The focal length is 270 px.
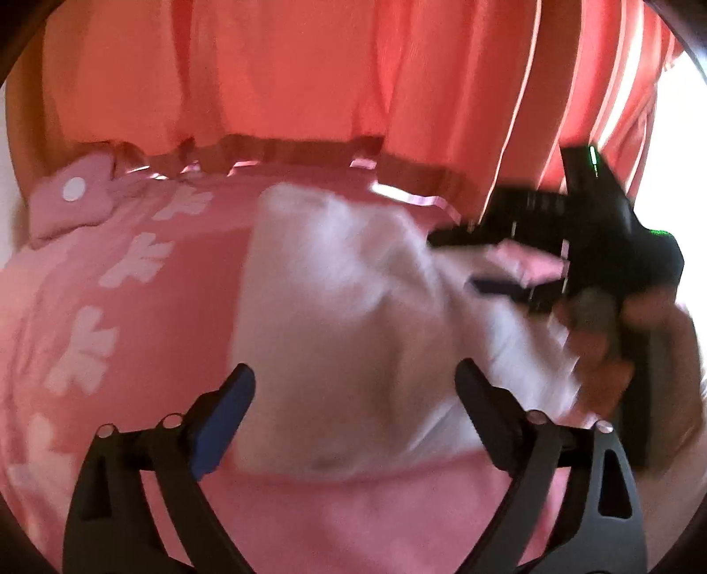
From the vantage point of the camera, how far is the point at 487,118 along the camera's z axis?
0.317m

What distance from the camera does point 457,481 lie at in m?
0.160

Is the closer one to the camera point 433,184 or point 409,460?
point 409,460

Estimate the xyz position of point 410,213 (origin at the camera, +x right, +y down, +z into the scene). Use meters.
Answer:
(0.093, -0.140, 0.437)

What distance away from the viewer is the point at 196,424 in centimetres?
6.6

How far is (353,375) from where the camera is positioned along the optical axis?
17.8cm

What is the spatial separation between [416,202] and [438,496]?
0.455 meters

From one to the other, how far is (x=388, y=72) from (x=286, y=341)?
1.419 ft

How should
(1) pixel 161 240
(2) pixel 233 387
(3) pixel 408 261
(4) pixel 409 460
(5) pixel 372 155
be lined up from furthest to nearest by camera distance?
(5) pixel 372 155, (1) pixel 161 240, (3) pixel 408 261, (4) pixel 409 460, (2) pixel 233 387

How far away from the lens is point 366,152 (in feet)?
1.574

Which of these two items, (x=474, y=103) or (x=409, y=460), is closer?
(x=409, y=460)

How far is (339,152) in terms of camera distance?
1.523ft

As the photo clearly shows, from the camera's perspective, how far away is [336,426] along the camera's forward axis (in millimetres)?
161

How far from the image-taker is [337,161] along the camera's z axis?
48.3 cm

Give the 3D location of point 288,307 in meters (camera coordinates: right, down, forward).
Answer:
(-0.048, 0.007, 0.192)

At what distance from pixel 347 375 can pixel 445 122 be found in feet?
1.402

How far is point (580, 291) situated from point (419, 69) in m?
0.397

